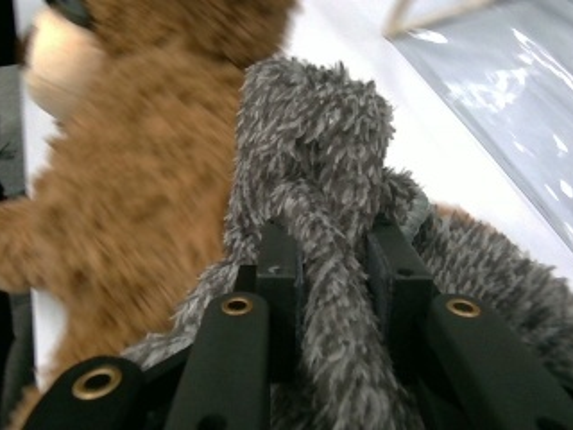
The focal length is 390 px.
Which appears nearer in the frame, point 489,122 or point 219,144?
point 219,144

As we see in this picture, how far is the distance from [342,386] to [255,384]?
0.065 feet

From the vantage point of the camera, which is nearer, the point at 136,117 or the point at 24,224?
the point at 136,117

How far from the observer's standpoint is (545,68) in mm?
297

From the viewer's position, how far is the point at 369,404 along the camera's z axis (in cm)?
6.3

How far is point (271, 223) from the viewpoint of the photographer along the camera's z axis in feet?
0.305

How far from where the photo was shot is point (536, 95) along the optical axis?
11.09 inches

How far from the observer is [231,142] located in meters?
0.122

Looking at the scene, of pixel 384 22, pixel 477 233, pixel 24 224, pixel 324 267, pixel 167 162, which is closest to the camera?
pixel 324 267

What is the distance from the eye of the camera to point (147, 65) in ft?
0.532

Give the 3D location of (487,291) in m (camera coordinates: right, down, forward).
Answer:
(0.050, 0.019, 0.096)

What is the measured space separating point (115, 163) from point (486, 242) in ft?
0.400

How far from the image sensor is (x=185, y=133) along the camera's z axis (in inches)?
5.39

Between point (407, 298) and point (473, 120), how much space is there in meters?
0.243

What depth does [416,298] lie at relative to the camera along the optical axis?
0.072m

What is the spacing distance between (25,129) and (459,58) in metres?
0.345

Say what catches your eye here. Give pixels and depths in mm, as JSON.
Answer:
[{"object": "grey cloth", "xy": [312, 135], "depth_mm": 97}]

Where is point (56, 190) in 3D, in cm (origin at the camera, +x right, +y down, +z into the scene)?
(-8.2, -0.9, 13.8)
